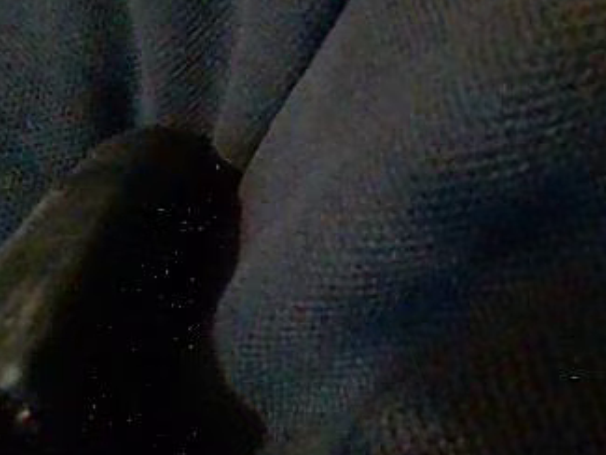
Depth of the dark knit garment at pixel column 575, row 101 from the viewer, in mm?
51 mm
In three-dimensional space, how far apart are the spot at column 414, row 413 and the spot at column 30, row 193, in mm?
58 mm
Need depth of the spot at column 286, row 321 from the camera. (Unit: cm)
6.7 cm
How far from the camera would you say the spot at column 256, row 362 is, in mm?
71 mm
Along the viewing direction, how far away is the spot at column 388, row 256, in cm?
5.8 cm
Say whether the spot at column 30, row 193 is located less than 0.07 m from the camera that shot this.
No
